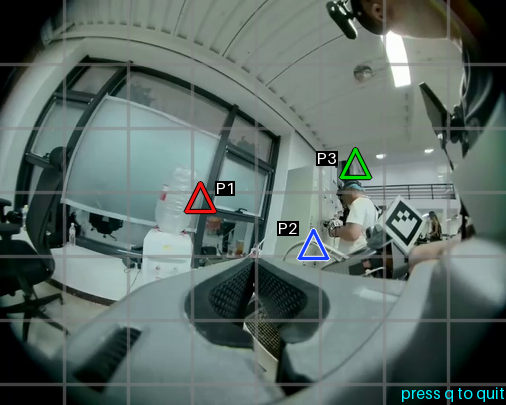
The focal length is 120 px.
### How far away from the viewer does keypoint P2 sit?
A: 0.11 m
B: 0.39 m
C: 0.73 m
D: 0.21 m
D

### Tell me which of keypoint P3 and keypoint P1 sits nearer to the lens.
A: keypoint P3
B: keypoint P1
B

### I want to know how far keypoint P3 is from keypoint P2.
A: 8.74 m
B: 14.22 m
A

